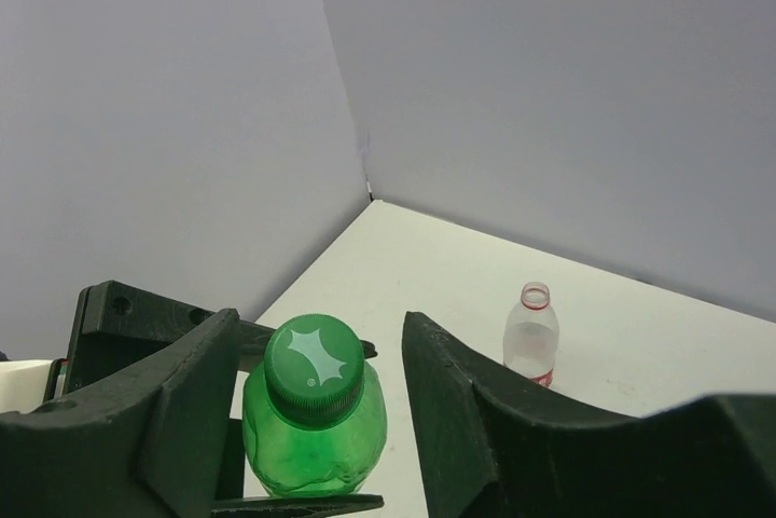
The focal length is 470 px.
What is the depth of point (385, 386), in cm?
74.6
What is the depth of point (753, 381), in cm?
62.0
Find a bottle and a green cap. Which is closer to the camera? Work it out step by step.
Bottle: pixel (532, 328), depth ≈ 55.8 cm
Green cap: pixel (314, 351), depth ≈ 14.0 cm
Comparison: 14.0 < 55.8
Closer to the camera: green cap
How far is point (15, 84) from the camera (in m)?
0.511
